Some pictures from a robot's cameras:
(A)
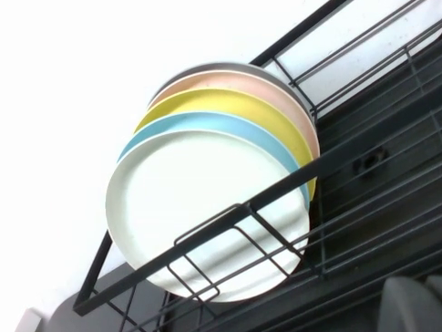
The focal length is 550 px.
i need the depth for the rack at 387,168 55 cm.
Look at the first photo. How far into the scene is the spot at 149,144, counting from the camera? 47 cm.
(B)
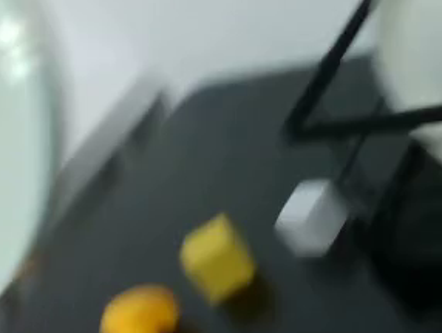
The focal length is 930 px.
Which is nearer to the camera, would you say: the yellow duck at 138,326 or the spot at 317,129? The spot at 317,129.
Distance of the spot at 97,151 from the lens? 91 cm.
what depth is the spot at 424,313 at 53 cm.
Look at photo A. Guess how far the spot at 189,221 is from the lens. 51 cm.
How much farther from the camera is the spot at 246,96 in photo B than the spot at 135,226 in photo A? 31 cm.
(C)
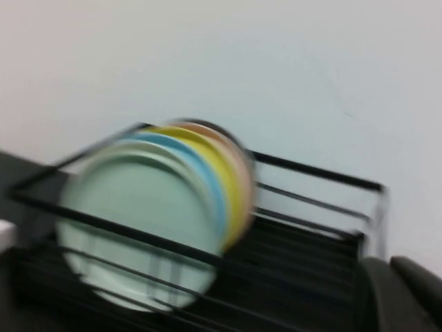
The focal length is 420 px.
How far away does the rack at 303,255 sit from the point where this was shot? 64 cm.
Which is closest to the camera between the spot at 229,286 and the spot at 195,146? The spot at 195,146.
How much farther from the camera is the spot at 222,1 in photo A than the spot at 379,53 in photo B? 11 cm.
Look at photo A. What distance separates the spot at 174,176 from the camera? 49 cm.
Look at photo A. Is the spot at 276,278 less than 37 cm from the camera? No.
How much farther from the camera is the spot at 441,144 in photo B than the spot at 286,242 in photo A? 7 cm.
